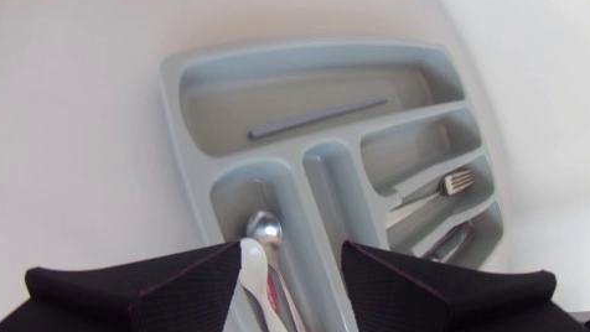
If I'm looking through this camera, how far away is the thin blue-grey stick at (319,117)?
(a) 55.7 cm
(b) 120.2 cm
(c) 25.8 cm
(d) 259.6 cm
c
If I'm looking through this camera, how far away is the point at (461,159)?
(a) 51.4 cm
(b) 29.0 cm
b
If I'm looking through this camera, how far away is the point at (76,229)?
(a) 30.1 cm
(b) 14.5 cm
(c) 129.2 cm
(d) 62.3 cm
b
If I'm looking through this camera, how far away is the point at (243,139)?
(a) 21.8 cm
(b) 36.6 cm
a
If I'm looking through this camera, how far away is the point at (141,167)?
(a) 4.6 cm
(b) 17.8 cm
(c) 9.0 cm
b
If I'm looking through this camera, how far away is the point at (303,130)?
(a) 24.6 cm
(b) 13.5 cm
a
